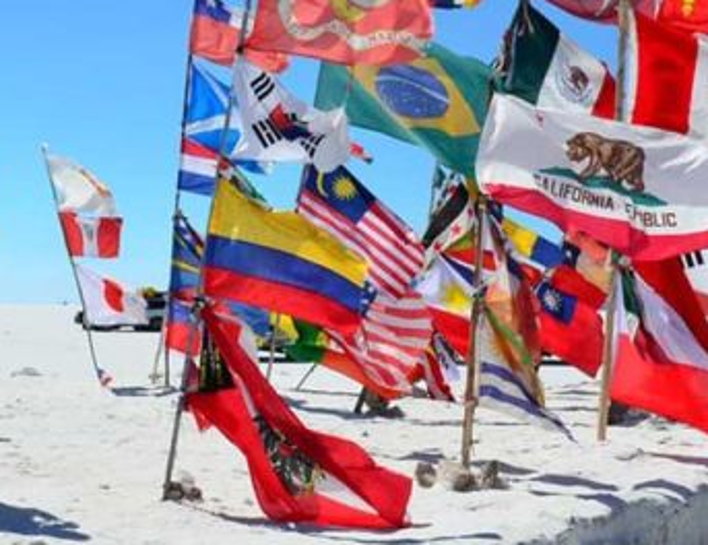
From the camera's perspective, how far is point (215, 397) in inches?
255

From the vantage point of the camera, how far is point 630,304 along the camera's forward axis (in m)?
9.30

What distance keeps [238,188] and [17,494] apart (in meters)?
2.11

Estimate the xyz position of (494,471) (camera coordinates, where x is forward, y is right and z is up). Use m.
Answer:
(7.81, 0.85, -1.21)

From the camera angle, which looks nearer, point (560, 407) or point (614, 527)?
point (614, 527)

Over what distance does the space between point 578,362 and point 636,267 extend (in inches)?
90.8

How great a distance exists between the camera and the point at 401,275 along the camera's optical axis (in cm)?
854

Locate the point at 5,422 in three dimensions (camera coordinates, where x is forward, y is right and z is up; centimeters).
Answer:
(1132, -319, -136)

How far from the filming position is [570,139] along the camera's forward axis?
8.36m

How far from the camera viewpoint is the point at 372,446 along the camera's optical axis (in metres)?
10.4

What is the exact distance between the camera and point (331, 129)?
763 cm

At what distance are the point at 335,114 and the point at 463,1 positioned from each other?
3503 millimetres

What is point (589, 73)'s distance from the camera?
35.4 ft

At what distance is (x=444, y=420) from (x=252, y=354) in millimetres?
6429

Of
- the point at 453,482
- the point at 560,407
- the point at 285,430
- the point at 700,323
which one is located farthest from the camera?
the point at 560,407

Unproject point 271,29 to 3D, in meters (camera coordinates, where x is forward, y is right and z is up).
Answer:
(6.57, -0.44, 1.30)

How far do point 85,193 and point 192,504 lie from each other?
1024cm

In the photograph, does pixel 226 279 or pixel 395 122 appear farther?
pixel 395 122

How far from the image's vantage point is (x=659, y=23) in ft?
32.3

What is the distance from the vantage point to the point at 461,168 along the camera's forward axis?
9.63 metres

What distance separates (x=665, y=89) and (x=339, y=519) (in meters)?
5.01

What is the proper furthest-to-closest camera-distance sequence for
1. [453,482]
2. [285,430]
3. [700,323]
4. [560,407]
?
[560,407], [700,323], [453,482], [285,430]

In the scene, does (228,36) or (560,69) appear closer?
(560,69)
